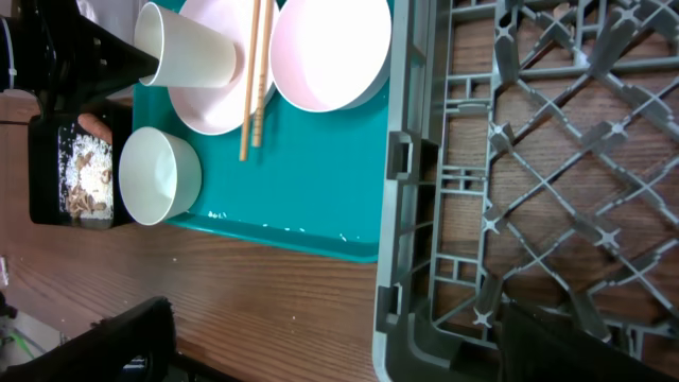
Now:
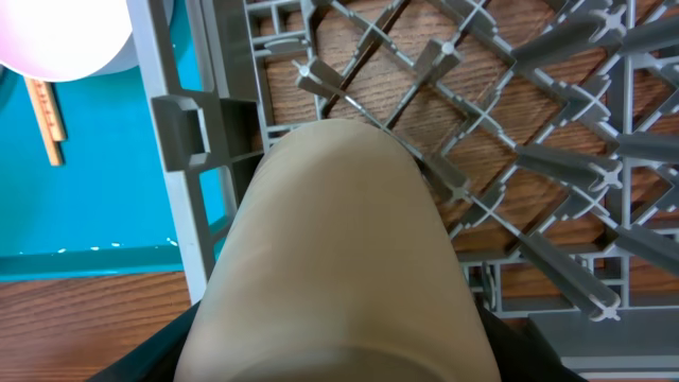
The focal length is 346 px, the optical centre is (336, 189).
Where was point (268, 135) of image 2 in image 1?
[442, 171]
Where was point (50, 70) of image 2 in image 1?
[308, 104]
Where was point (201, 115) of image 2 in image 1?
[410, 147]
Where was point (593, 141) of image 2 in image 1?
out of view
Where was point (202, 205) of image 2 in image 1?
[400, 206]
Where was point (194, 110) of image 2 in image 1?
[407, 144]
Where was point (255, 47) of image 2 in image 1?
[447, 105]
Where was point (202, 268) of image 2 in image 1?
[390, 248]
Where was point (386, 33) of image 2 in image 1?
[560, 108]
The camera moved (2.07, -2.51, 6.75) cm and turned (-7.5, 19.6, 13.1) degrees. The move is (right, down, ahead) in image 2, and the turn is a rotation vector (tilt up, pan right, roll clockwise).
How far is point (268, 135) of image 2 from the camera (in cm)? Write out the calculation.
Match in image 1: (442, 171)
Lens distortion: small
Without the rotation = (442, 171) rotated by (7.5, -19.6, -13.1) degrees = (310, 117)
Disparity in x = 310 - 268 = 42 px
Pixels from centre = 310 - 336 = -26 px
Depth = (focal length * move right - pixels from centre * move ahead) / disparity = (346 * 2.07 - (-26) * 6.75) / 42 = (716.22 - (-175.5)) / 42 = 891.72 / 42 = 21.2 cm
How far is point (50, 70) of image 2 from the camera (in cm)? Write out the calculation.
Match in image 1: (308, 104)
Lens distortion: small
Without the rotation = (308, 104) rotated by (7.5, -19.6, -13.1) degrees = (149, 67)
Disparity in x = 149 - 50 = 99 px
Pixels from centre = 149 - 336 = -187 px
Depth = (focal length * move right - pixels from centre * move ahead) / disparity = (346 * 2.07 - (-187) * 6.75) / 99 = (716.22 - (-1262.25)) / 99 = 1978.47 / 99 = 20.0 cm
